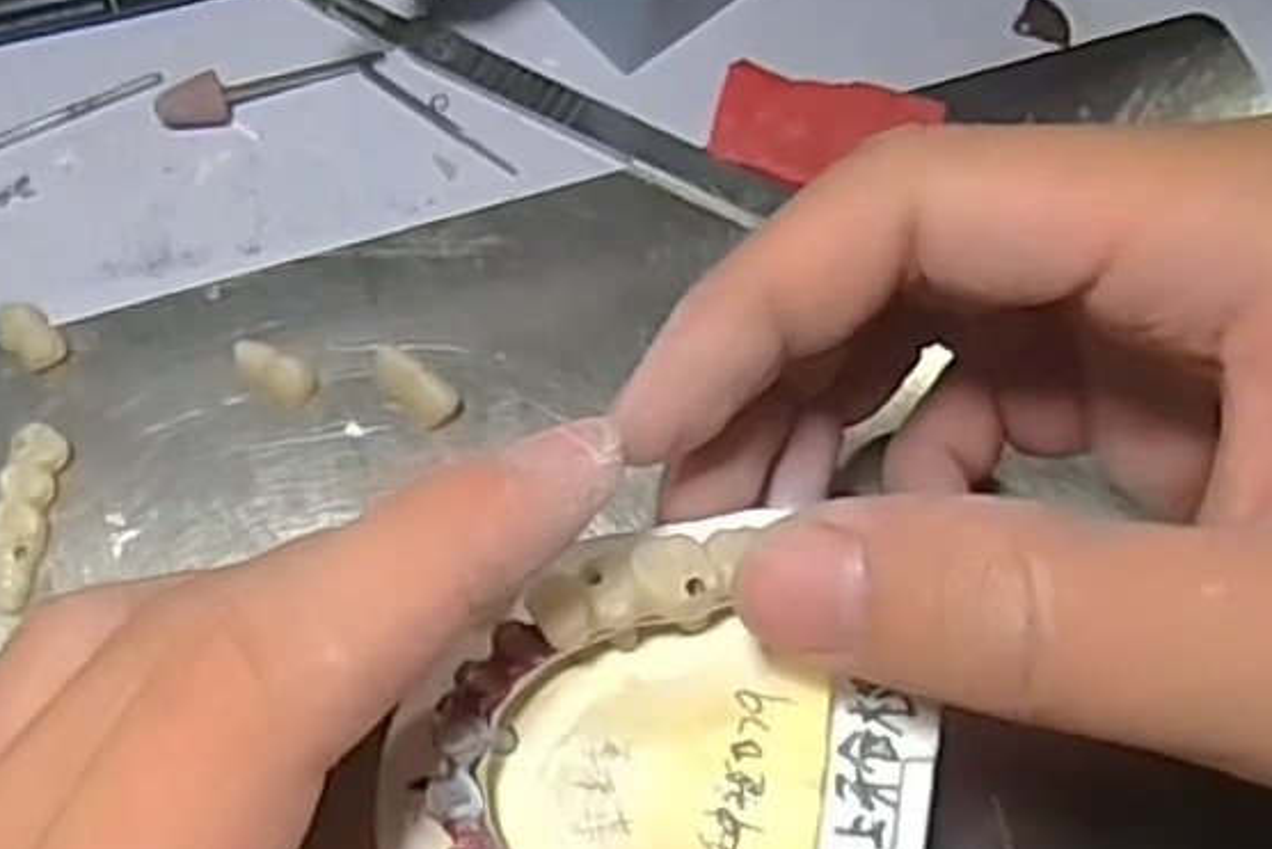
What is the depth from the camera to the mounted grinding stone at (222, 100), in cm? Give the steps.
Edges: (155, 97), (371, 68)
Physical size across the view ≈ 4.2 cm
Size in pixels = √((371 - 155)² + (97 - 68)²) = 218 px
Focal length ≈ 1320 px
Distance from the camera = focal length · physical size / size in pixels = 1320 · 4.2 / 218 = 25.4 cm
